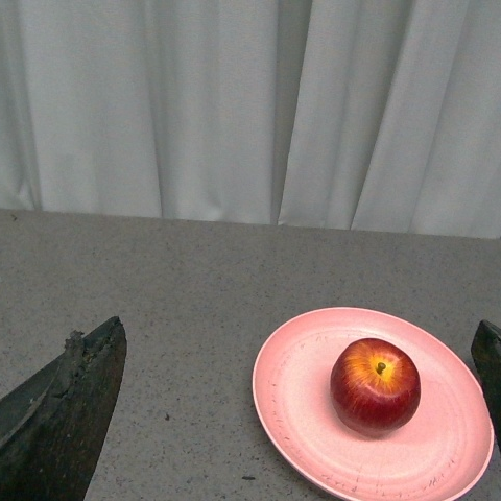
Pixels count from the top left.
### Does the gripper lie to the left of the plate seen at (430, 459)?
Yep

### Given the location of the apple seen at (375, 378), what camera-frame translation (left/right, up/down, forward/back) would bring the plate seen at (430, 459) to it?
Left by 2.1 in, up by 3.0 in, back by 0.6 in

